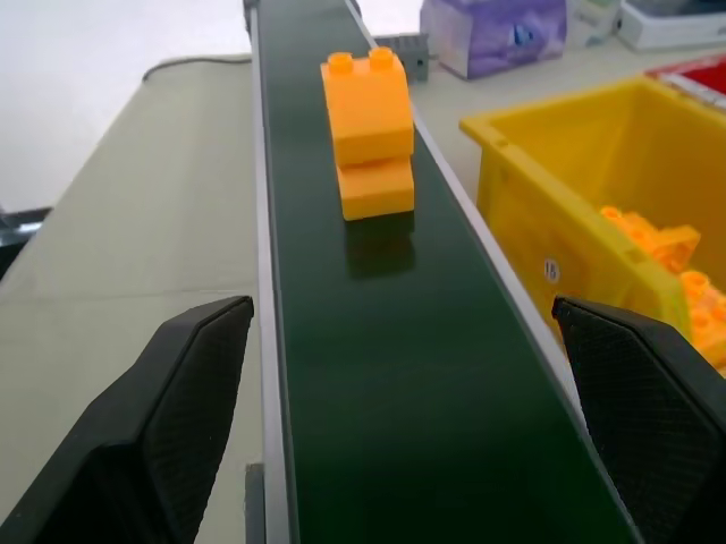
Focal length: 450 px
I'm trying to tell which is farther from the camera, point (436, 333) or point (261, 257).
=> Point (261, 257)
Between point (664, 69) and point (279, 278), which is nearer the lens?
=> Point (279, 278)
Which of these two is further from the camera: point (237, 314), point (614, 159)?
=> Point (614, 159)
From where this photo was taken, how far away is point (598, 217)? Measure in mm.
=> Around 168 millimeters
